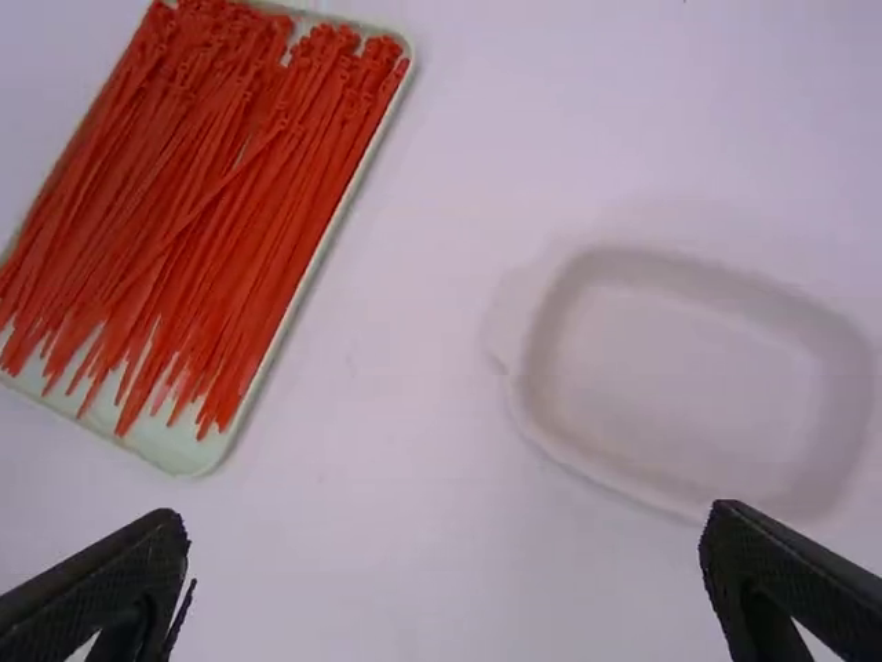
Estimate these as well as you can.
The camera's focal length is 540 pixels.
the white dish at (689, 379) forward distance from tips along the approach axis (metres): 0.218
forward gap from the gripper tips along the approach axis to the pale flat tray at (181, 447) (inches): 9.2
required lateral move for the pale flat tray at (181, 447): left
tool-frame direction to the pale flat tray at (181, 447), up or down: down
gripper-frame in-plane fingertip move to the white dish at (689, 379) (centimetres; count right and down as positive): (+15.0, +9.6)
